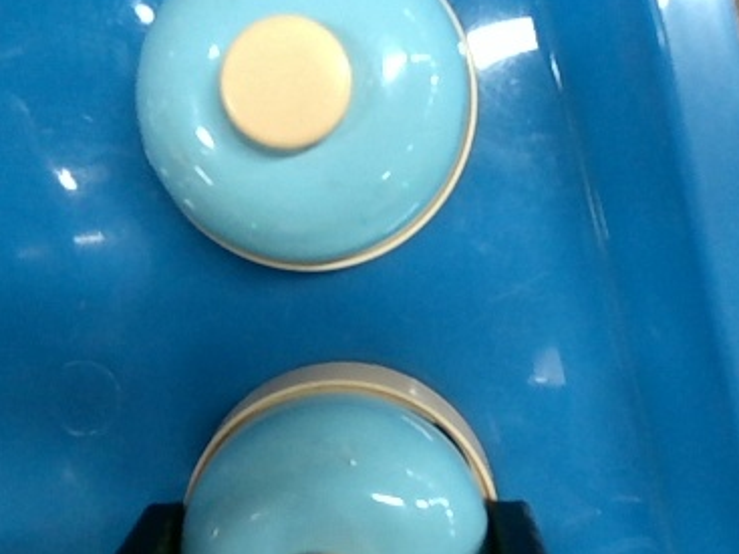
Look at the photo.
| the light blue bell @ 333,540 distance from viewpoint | 0.13m. |
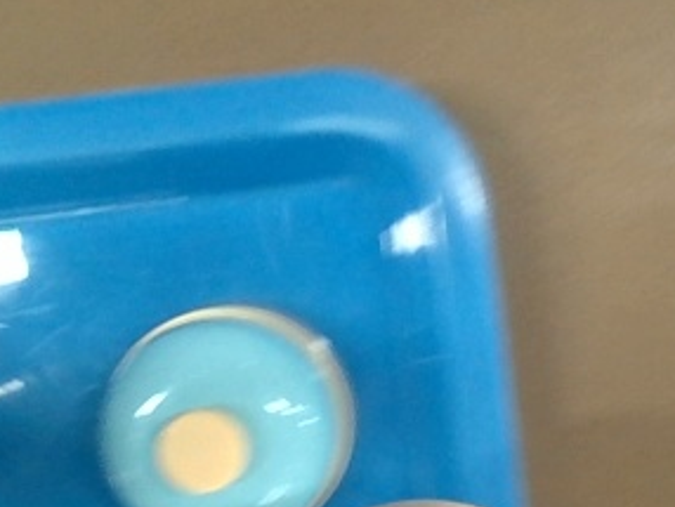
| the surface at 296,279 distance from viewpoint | 0.25m. |
